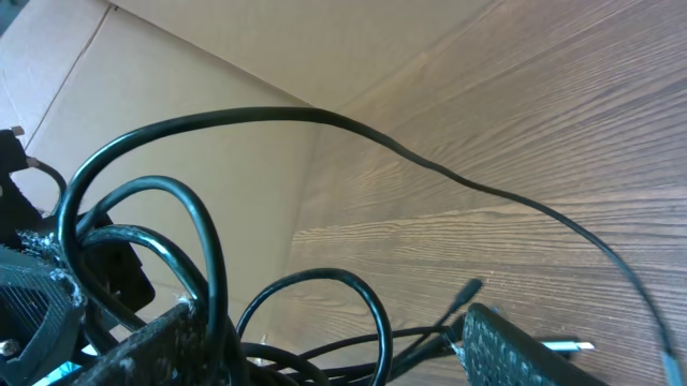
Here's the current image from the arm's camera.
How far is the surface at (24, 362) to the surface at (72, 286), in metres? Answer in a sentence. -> Taking depth into account, the surface at (24, 362) and the surface at (72, 286) are 0.057 m apart.
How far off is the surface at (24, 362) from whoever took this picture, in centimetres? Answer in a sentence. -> From the viewpoint of this photo, the surface at (24, 362) is 14.6 cm away.
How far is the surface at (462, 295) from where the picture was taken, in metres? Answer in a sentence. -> From the viewpoint of this photo, the surface at (462, 295) is 0.446 m away.
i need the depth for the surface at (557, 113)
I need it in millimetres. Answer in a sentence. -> The surface at (557, 113) sits 414 mm from the camera.
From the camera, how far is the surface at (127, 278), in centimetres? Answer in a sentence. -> The camera is separated from the surface at (127, 278) by 20.2 cm.
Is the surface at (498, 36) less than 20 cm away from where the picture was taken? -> No
